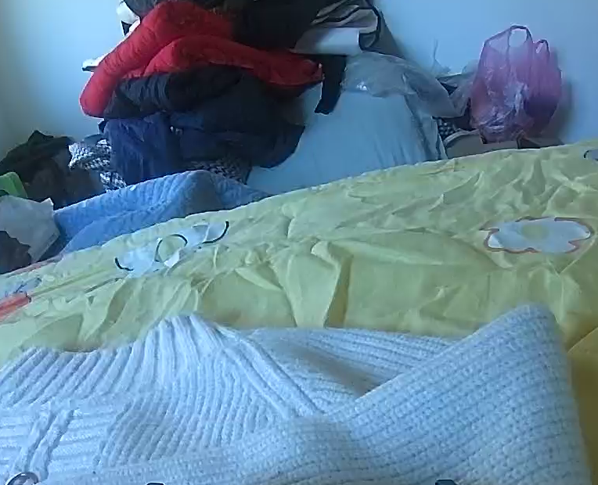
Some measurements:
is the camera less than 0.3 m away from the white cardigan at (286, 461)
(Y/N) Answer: Y
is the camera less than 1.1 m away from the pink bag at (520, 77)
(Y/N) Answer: N
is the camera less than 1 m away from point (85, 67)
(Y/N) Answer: N
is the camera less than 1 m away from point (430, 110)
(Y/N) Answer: N
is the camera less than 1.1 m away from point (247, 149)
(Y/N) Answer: N
